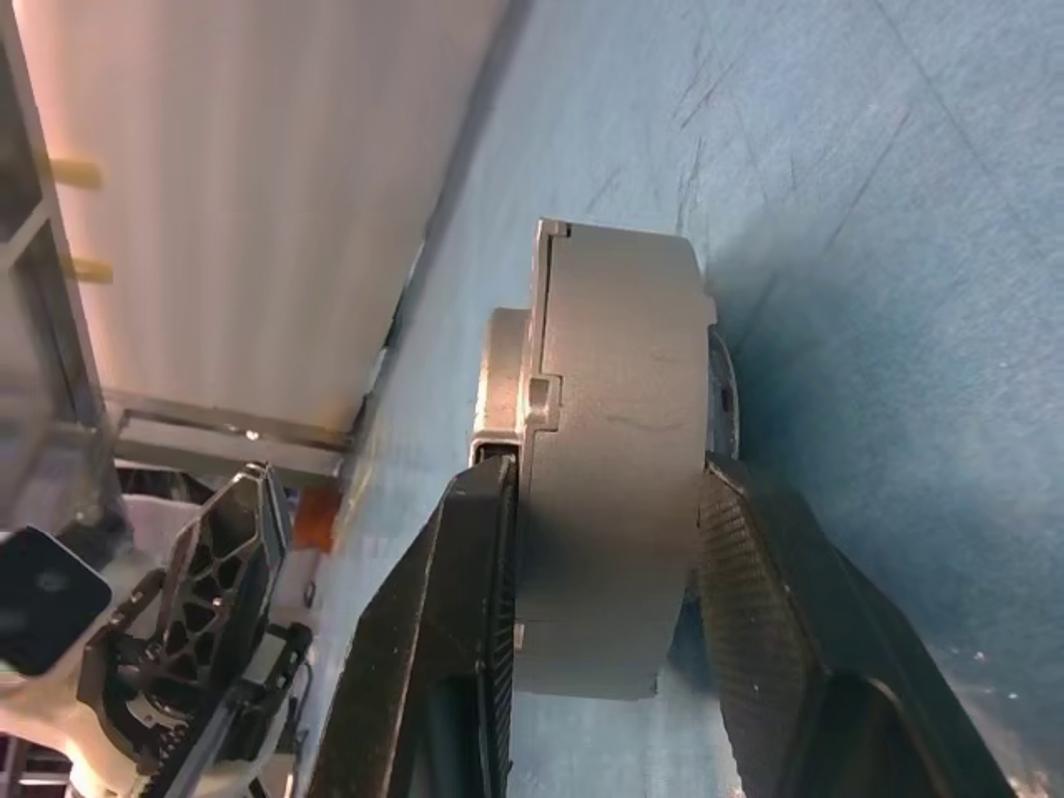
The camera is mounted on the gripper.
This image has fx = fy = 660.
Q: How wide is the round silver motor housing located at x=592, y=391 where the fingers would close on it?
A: 1.4 inches.
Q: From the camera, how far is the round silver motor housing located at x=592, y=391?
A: 3.7 inches.
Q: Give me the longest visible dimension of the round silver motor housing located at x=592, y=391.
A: 3.2 inches.
